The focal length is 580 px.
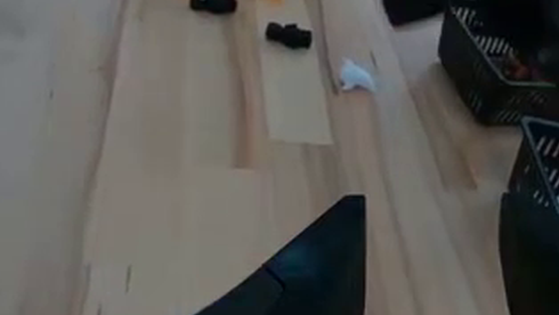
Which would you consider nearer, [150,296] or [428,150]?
[150,296]

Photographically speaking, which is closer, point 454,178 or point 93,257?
point 93,257

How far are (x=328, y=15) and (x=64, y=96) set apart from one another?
0.732ft

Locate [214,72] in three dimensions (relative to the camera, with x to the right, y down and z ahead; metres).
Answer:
(-0.042, -0.058, 0.397)

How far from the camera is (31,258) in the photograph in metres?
0.280

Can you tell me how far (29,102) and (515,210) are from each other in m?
0.308

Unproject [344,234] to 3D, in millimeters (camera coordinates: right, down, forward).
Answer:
(10, 11, 86)

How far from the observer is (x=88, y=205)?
305 millimetres

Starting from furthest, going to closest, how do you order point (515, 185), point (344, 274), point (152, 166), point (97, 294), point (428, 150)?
1. point (428, 150)
2. point (515, 185)
3. point (152, 166)
4. point (97, 294)
5. point (344, 274)

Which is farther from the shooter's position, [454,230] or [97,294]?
[454,230]

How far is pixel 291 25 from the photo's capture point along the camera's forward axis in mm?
440

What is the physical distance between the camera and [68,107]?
346mm

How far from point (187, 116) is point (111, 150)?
5.1 cm

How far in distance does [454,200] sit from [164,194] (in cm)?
17.6

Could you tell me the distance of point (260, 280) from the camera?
0.073m

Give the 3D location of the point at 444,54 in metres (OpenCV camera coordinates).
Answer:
(0.135, -0.084, 0.454)

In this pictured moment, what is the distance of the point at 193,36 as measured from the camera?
0.418 meters

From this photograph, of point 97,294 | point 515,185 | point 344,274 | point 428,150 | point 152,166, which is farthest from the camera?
point 428,150

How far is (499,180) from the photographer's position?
38.4 cm

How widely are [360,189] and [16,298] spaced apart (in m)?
0.183

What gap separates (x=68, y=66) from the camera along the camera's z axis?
369mm

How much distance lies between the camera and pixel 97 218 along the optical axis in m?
0.301

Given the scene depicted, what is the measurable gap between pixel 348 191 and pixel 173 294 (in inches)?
4.69
